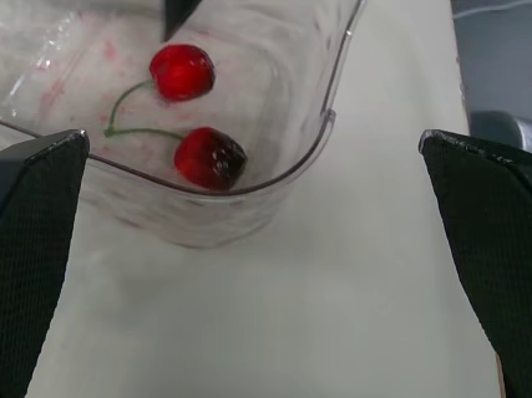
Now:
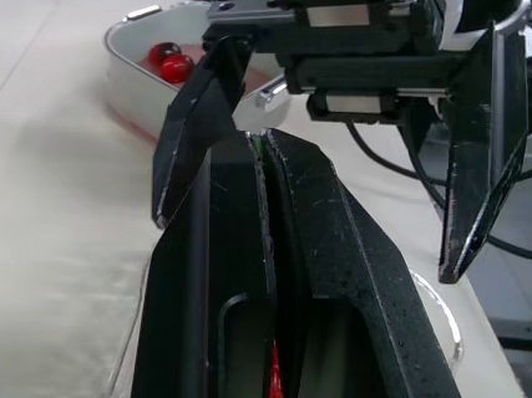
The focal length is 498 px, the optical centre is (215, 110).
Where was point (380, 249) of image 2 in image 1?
on the gripper
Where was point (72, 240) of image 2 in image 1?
out of view
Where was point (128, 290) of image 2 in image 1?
out of view
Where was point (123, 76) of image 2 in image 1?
out of view
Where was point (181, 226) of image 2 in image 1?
on the gripper
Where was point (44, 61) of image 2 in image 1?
out of view
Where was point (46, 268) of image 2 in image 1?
out of view
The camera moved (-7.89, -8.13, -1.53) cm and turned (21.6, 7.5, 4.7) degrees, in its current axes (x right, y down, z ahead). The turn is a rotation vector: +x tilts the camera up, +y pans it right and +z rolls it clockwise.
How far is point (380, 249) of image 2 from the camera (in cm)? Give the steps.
In image 1: it moves with the camera, so can't triangulate
Depth by eye: about 6.7 cm
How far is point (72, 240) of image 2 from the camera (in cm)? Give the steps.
In image 1: out of view, so can't triangulate
Depth by eye: about 33.2 cm
